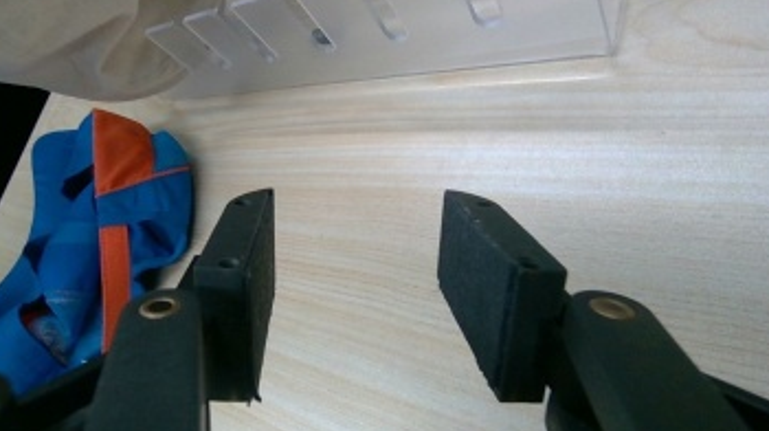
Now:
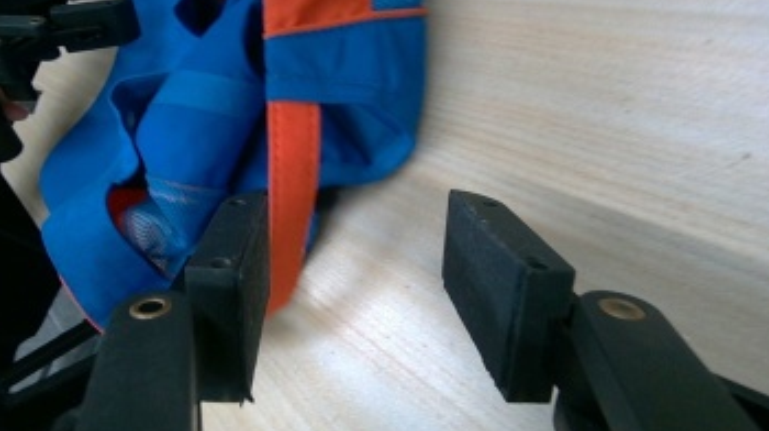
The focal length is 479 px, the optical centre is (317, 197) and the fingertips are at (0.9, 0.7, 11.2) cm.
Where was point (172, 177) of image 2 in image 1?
[57, 286]
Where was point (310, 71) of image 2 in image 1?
[121, 209]
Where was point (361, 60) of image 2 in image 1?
[147, 199]
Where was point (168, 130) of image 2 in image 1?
[55, 260]
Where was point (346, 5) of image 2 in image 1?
[138, 173]
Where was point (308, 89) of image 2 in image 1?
[120, 218]
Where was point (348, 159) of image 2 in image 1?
[158, 254]
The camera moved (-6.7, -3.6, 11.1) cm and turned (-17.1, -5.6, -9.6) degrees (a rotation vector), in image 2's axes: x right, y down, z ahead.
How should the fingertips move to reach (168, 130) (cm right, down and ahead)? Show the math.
Match in image 1: (55, 260)
Lens distortion: small
Corrected for the turn = (55, 260) rotated by (17.1, 5.6, 9.6) degrees = (114, 77)
Parallax in x = 114 - 168 = -54 px
Pixels from centre = 114 - 317 = -203 px
Depth = (focal length * move right - pixels from centre * move ahead) / parallax = (479 * (-6.7) - (-203) * 11.1) / (-54) = (-3209.3 - (-2253.3)) / (-54) = -956 / (-54) = 17.7 cm
Right of the camera = (x - centre x) * depth / focal length = (168 - 317) * 17.7 / 479 = -5.5 cm
Down from the camera = (y - centre y) * depth / focal length = (130 - 197) * 17.7 / 479 = -2.5 cm
Offset = (right, down, depth) - fingertips = (-5.5, -2.5, 17.7) - (0.9, 0.7, 11.2) = (-6.4, -3.2, 6.5) cm
Between the fingers? no
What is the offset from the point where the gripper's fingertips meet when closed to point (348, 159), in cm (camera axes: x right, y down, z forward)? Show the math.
Match in image 1: (158, 254)
Lens distortion: small
Corrected for the turn = (158, 254) rotated by (17.1, 5.6, 9.6) degrees = (211, 87)
Parallax in x = 211 - 348 = -137 px
Pixels from centre = 211 - 317 = -106 px
Depth = (focal length * move right - pixels from centre * move ahead) / parallax = (479 * (-6.7) - (-106) * 11.1) / (-137) = (-3209.3 - (-1176.6)) / (-137) = -2032.7 / (-137) = 14.8 cm
Right of the camera = (x - centre x) * depth / focal length = (348 - 317) * 14.8 / 479 = 1.0 cm
Down from the camera = (y - centre y) * depth / focal length = (159 - 197) * 14.8 / 479 = -1.2 cm
Offset = (right, down, depth) - fingertips = (1.0, -1.2, 14.8) - (0.9, 0.7, 11.2) = (0.1, -1.9, 3.6) cm
Between the fingers? no
